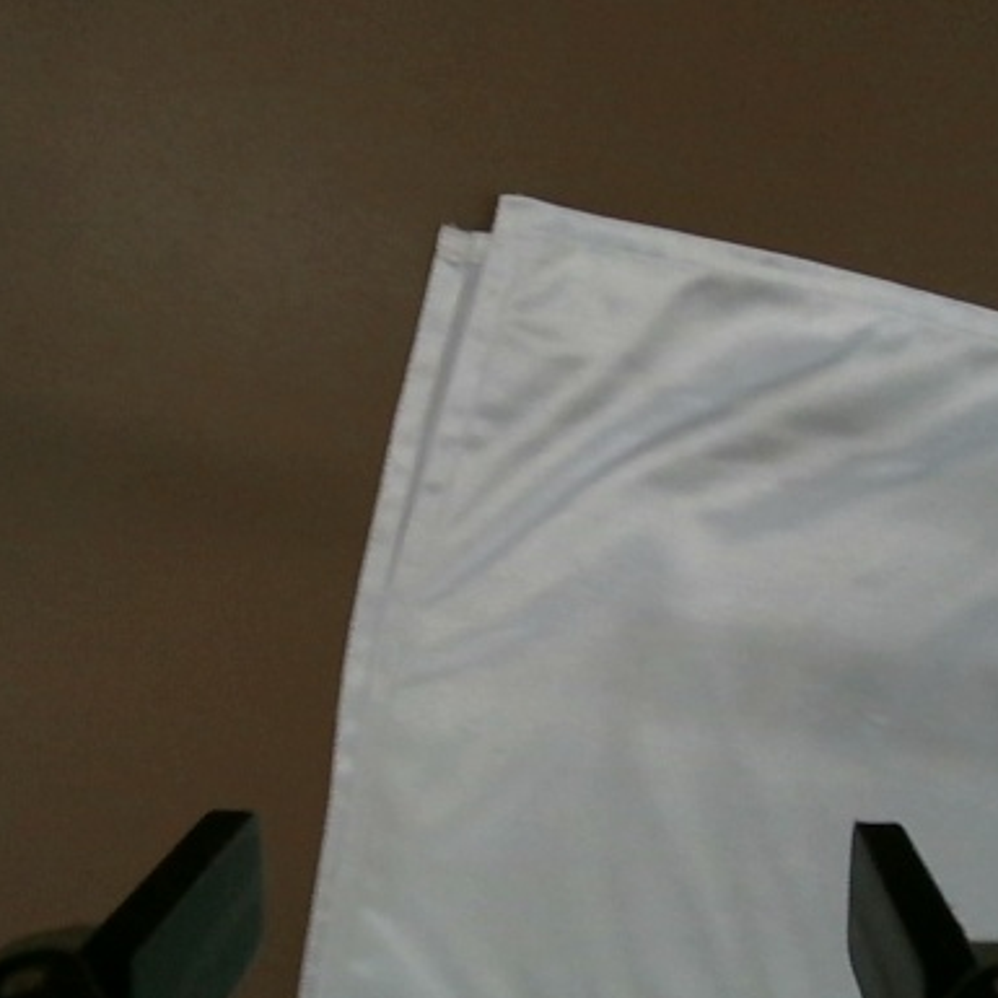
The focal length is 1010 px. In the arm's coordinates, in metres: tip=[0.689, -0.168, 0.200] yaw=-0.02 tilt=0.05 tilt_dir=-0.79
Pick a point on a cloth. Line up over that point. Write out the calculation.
Cloth: pixel (763, 553)
Spot straight below the gripper: (570, 590)
Offset right in the picture ≈ 0.070 m
Offset up in the picture ≈ 0.012 m
Picture right, in the arm's axes = (cos(yaw), sin(yaw)) = (cos(-0.02), sin(-0.02)) = (1.000, -0.020)
Picture up, in the arm's axes = (-sin(yaw), cos(yaw)) = (0.020, 1.000)
Move = offset right · picture right + offset up · picture up = 0.070 · (1.000, -0.020) + 0.012 · (0.020, 1.000) = (0.070, 0.011) m
Target = tip + move = (0.689, -0.168) + (0.070, 0.011) = (0.759, -0.157) m
Distance to move = √(0.070² + 0.011²) = 0.071 m
Lined up before moving (within 0.02 m)? 0.071 ≥ 0.02, so no
